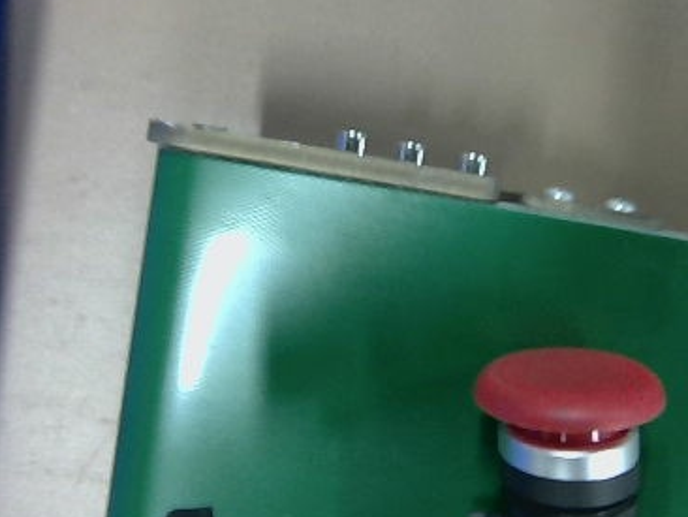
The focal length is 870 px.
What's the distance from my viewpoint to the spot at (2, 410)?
About 28.7 cm from the camera.
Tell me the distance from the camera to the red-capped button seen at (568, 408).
18.7 cm.
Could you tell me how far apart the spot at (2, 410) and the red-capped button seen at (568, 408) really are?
I get 18.5 cm.
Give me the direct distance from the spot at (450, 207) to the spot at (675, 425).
About 7.4 cm apart.
